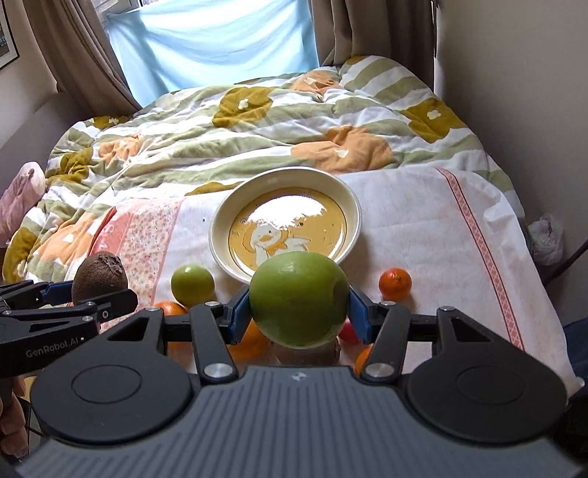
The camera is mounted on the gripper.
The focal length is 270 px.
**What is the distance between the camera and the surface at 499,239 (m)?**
About 0.301 m.

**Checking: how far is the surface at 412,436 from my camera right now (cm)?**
3.5 cm, roughly.

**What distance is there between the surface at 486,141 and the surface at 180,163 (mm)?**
Looks like 1164 mm.

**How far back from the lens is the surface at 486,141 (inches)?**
Looks like 34.4 in.

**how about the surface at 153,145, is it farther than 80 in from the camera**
No

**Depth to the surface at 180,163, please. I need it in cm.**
About 85.1 cm.

